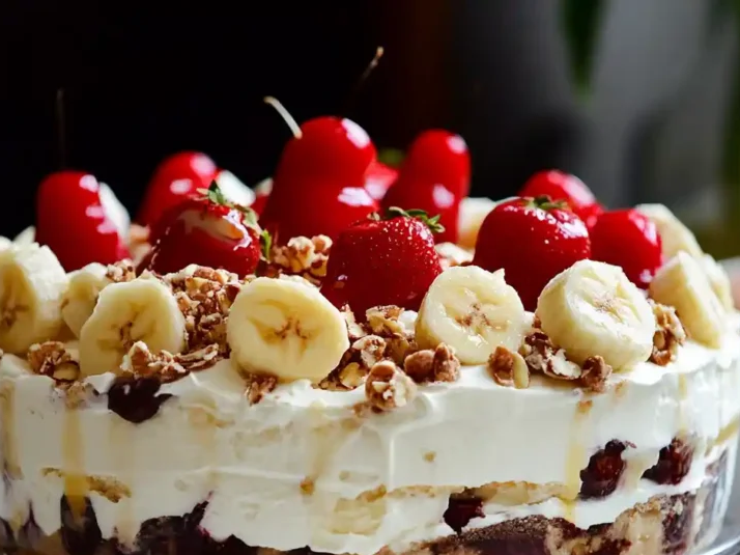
<question>Teleop here, how wide is the red strawberry with green leaves at (x=382, y=261) so I can set the jaws in mm? A rough figure will do. Tell me briefly.</question>
<answer>35 mm, roughly.</answer>
<question>Give me the width of the banana slice at (x=285, y=330), please. Give it in mm. A rough figure will do. Tell me briefly.</question>
<answer>About 30 mm across.</answer>
<question>the sliced banana on top at (x=597, y=315) how wide
Give it in mm. A rough figure will do. Tell me briefly.</question>
<answer>Roughly 31 mm.</answer>
<question>Please estimate how far the banana slice at (x=285, y=330) lies from the layered dessert cake at (x=337, y=380). Give it in mm. A rough figure will do. Tell me briefly.</question>
<answer>Estimated: 19 mm.</answer>
<question>How far would I have to move to get from the red strawberry with green leaves at (x=382, y=261) to the sliced banana on top at (x=597, y=315) in a straight line in mm? A rough figure will do. Tell me briefly.</question>
<answer>The distance is about 57 mm.</answer>
